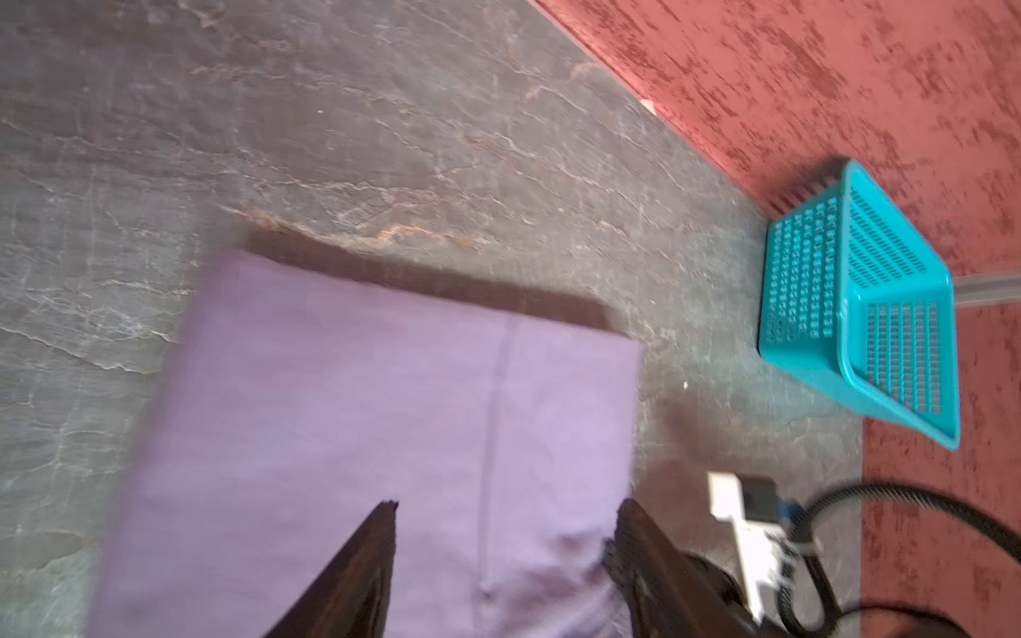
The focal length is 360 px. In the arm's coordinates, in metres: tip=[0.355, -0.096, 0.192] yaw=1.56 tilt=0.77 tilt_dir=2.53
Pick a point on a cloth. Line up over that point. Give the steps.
Cloth: pixel (345, 395)
Spot straight below the gripper: (389, 431)
Offset right in the picture ≈ -0.027 m
Offset up in the picture ≈ 0.023 m
Picture right, in the arm's axes = (cos(yaw), sin(yaw)) = (cos(1.56), sin(1.56)) = (0.011, 1.000)
Picture up, in the arm's axes = (-sin(yaw), cos(yaw)) = (-1.000, 0.011)
Move = offset right · picture right + offset up · picture up = -0.027 · (0.011, 1.000) + 0.023 · (-1.000, 0.011) = (-0.023, -0.027) m
Goal = tip + move = (0.355, -0.096) + (-0.023, -0.027) = (0.332, -0.123) m
Length of the move = √((-0.023)² + (-0.027)²) = 0.035 m
Already lined up (within 0.02 m)? 0.035 ≥ 0.02, so no
